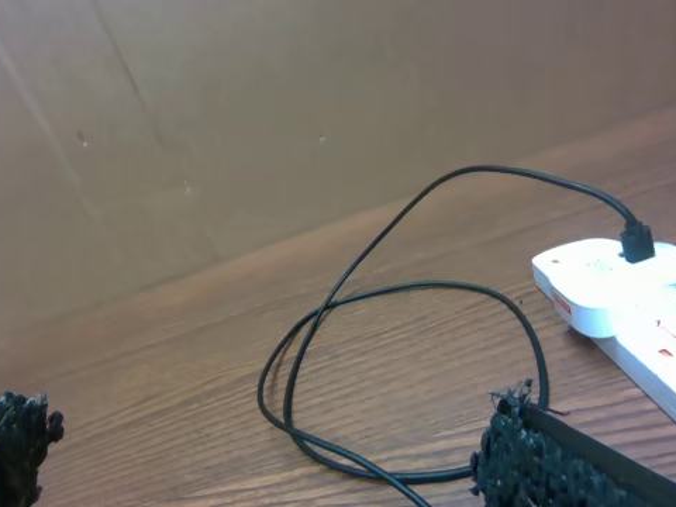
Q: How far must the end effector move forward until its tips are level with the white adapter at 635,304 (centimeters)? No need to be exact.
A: 15 cm
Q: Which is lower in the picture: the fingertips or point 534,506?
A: point 534,506
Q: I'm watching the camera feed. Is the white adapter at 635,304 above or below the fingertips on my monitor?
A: above
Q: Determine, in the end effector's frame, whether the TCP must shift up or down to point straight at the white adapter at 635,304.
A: down
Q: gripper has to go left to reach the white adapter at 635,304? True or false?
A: false
